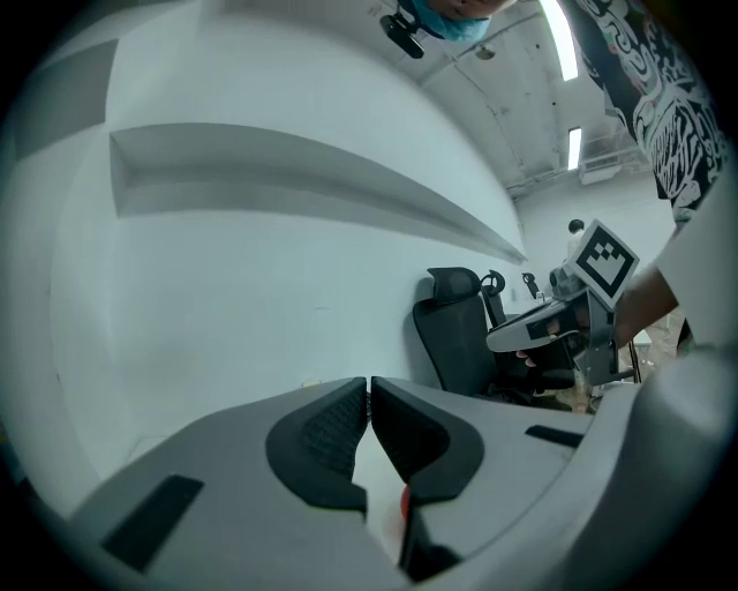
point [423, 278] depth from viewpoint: 0.832 m
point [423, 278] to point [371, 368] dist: 0.489 m
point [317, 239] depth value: 0.535 m
